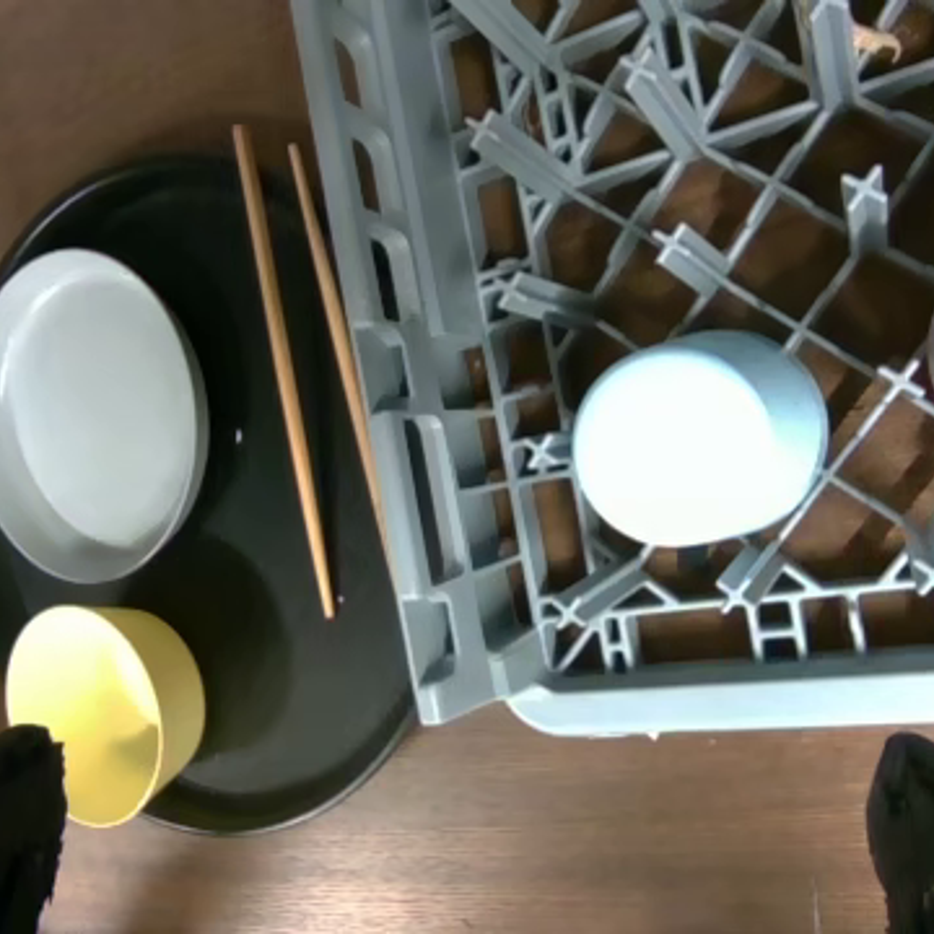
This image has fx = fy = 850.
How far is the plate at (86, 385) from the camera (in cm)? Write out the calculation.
Physical size ≈ 18.6 cm
Opposite edges: (85, 250), (85, 582)
Apparent size = 582 - 250 = 332 px
Distance from the camera = focal length · physical size / apparent size = 850 · 18.6 / 332 = 47.6 cm
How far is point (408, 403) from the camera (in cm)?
30.6
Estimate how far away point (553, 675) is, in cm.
35.8
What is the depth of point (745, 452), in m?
0.233
